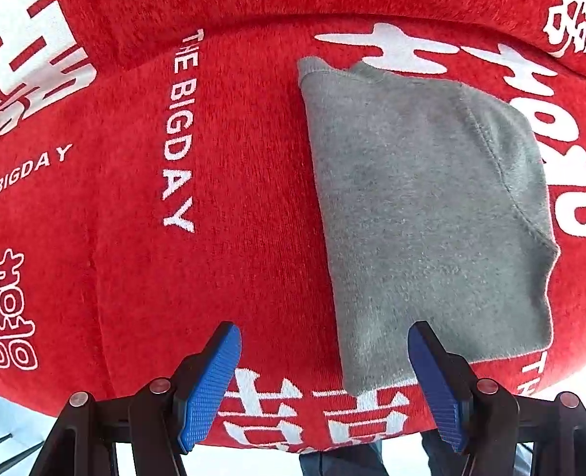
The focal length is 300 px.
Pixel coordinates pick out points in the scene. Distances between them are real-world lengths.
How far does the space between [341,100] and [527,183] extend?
0.173m

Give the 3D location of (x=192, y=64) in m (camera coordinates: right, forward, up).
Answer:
(-0.128, 0.306, 0.210)

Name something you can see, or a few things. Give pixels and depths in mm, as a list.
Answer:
- grey fleece garment (424,217): 201 mm
- red sofa cover (127,256): 280 mm

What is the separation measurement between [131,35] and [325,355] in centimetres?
45.7

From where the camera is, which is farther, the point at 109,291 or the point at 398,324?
the point at 109,291

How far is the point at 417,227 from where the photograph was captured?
0.658 feet

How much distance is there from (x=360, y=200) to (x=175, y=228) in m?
0.175

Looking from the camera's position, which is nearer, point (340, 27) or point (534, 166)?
point (534, 166)

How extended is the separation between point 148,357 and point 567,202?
47.9cm

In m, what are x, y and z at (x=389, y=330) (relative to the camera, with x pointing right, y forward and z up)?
(0.068, 0.200, -0.066)

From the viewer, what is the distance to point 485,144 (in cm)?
20.1

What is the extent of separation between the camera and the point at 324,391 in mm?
243

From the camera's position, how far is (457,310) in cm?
19.4

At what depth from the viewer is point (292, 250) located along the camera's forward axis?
261 mm

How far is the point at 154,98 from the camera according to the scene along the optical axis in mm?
311

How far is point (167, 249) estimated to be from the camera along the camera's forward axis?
274 mm

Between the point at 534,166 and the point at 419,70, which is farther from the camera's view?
the point at 419,70

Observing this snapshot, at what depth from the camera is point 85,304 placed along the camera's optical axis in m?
0.277
